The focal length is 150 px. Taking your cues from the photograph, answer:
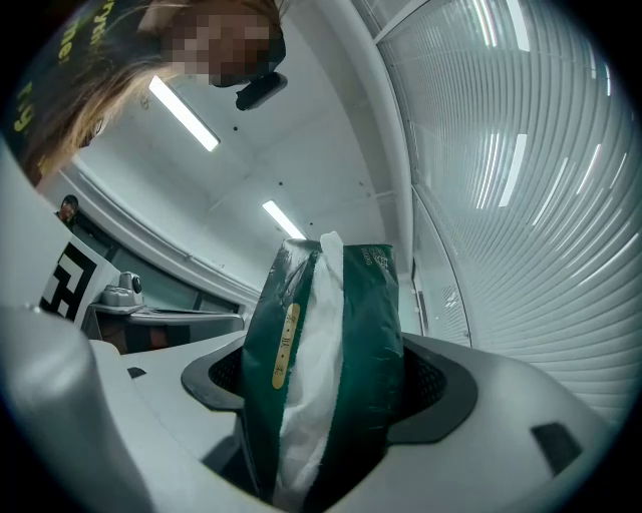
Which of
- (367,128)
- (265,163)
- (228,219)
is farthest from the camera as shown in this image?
(228,219)

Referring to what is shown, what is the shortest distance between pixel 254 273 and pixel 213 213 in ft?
4.70

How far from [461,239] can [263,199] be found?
280.4 cm

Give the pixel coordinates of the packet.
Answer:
[326, 371]

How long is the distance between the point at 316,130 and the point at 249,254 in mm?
2568

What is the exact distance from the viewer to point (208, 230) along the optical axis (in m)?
2.25

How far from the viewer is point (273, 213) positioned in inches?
81.69

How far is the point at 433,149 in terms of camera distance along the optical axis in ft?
2.16

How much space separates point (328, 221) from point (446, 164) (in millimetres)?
2524

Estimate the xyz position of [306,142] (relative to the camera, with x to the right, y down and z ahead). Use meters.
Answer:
(-0.212, -1.515, 1.773)

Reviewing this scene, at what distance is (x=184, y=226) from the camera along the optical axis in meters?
1.89

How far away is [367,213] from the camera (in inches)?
110.36

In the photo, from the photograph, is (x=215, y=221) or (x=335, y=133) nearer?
(x=335, y=133)

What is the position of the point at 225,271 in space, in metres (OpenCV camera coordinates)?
(-1.561, 0.267, 2.194)

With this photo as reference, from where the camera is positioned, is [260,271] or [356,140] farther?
[260,271]

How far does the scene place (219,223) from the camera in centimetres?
244.3

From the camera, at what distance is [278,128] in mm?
1598

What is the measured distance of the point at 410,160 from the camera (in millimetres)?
1020
